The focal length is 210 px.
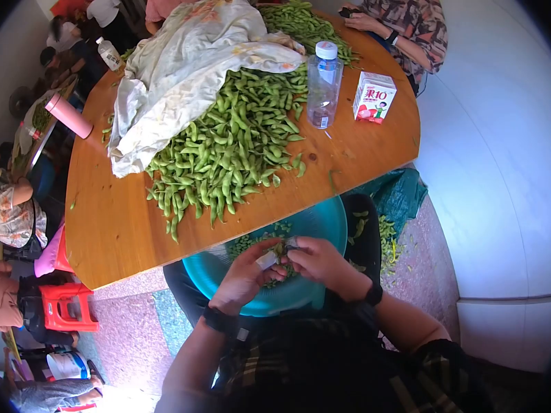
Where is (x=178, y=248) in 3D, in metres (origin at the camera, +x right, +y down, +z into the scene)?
(-0.175, 0.077, 0.350)

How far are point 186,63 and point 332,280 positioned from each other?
51.8cm

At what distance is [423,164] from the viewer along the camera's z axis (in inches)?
43.94

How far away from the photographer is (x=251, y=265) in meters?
0.354

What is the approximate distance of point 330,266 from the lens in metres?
0.317

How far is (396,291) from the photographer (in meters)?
1.024

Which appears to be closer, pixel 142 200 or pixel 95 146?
pixel 142 200

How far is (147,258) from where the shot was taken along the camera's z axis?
1.144ft

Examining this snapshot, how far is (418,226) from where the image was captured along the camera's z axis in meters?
1.133

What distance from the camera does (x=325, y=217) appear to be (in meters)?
0.566

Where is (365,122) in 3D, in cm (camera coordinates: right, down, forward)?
(19.5, -18.3, 40.5)

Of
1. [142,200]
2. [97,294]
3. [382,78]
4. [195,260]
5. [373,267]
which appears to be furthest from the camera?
[97,294]

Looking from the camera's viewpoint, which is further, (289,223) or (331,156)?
(289,223)

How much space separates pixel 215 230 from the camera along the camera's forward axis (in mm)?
358

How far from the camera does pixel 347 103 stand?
42.1 centimetres

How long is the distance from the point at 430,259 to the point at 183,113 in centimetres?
148.1

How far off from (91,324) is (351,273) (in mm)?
1710

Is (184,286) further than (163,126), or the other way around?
(184,286)

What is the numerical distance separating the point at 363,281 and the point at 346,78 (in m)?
0.471

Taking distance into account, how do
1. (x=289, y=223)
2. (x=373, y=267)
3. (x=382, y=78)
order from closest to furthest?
(x=382, y=78) → (x=373, y=267) → (x=289, y=223)

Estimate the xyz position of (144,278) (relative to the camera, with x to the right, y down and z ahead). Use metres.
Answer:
(-0.819, 0.452, 1.089)

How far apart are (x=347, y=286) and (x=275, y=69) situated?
0.425 meters

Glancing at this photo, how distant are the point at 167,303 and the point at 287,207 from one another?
1.090 meters
